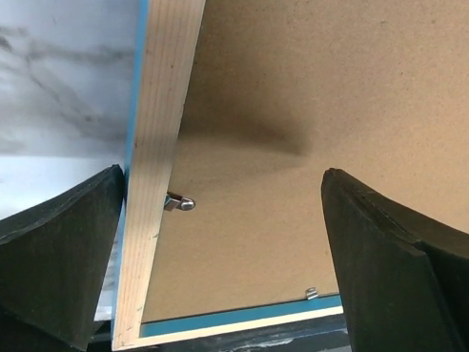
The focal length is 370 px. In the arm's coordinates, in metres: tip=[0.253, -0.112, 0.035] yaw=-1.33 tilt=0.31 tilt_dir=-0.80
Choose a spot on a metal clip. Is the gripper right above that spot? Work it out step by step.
Metal clip: at (175, 202)
Going straight down, the gripper lands at: (219, 155)
Offset right in the image ≈ -0.022 m
Offset up in the image ≈ -0.022 m
Image right, in the arm's axes = (cos(yaw), sin(yaw)) = (cos(-1.33), sin(-1.33)) = (0.238, -0.971)
Image up, in the arm's axes = (-sin(yaw), cos(yaw)) = (0.971, 0.238)
Move = offset right * image right + offset up * image up = -0.022 * (0.238, -0.971) + (-0.022) * (0.971, 0.238) = (-0.027, 0.016) m
Target = tip + move = (0.253, -0.112) + (-0.027, 0.016) = (0.226, -0.096) m
Length of the move = sqrt((-0.027)^2 + 0.016^2) = 0.031 m
Lined up (within 0.02 m)? 0.031 >= 0.02, so no
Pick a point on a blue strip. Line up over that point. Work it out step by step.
Blue strip: at (193, 322)
Going straight down, the gripper lands at: (219, 155)
Offset right in the image ≈ -0.027 m
Offset up in the image ≈ -0.148 m
Image right, in the arm's axes = (cos(yaw), sin(yaw)) = (cos(-1.33), sin(-1.33)) = (0.238, -0.971)
Image up, in the arm's axes = (-sin(yaw), cos(yaw)) = (0.971, 0.238)
Move = offset right * image right + offset up * image up = -0.027 * (0.238, -0.971) + (-0.148) * (0.971, 0.238) = (-0.150, -0.009) m
Target = tip + move = (0.253, -0.112) + (-0.150, -0.009) = (0.103, -0.121) m
Length of the move = sqrt((-0.150)^2 + (-0.009)^2) = 0.150 m
Lined up before the move (within 0.02 m)? 0.150 >= 0.02, so no
